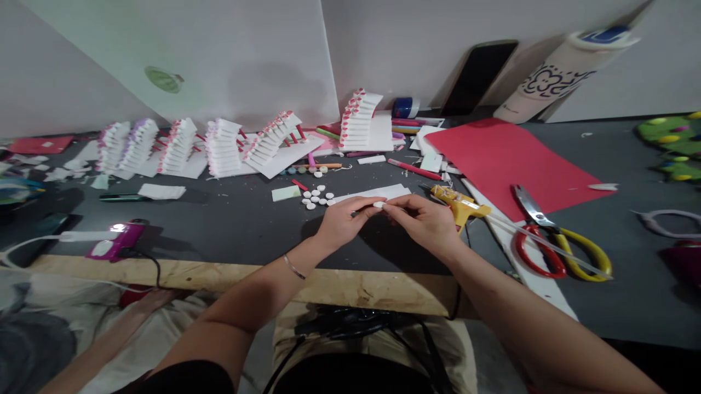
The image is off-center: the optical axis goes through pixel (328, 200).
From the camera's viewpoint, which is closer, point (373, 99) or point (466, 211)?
point (466, 211)

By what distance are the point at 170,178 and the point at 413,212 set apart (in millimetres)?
616

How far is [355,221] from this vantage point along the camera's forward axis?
0.262 metres

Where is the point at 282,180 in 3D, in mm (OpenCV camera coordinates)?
(-112, -64, 419)

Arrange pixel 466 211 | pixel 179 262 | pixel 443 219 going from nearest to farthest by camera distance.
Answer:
1. pixel 443 219
2. pixel 466 211
3. pixel 179 262

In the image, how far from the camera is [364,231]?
0.326m

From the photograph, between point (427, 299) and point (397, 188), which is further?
point (397, 188)

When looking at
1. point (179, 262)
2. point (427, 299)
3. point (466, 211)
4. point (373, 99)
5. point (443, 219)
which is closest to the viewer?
point (443, 219)

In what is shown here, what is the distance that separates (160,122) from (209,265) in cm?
54.6

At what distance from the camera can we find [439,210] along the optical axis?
227 mm

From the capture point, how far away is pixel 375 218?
331 mm

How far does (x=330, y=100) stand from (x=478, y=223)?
460 millimetres

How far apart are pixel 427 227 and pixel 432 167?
222mm

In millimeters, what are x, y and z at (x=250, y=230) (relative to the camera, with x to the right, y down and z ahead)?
(-167, 87, 366)

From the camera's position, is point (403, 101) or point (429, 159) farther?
point (403, 101)

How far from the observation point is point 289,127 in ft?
1.295

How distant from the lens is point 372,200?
10.43 inches

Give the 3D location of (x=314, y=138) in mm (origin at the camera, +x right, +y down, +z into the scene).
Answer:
(-38, -209, 441)

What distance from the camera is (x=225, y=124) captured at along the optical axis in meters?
0.427

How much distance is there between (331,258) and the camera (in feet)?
1.030

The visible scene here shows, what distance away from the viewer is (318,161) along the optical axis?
0.439 meters

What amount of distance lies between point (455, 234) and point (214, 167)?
536 millimetres

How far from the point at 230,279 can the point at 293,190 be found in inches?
10.19
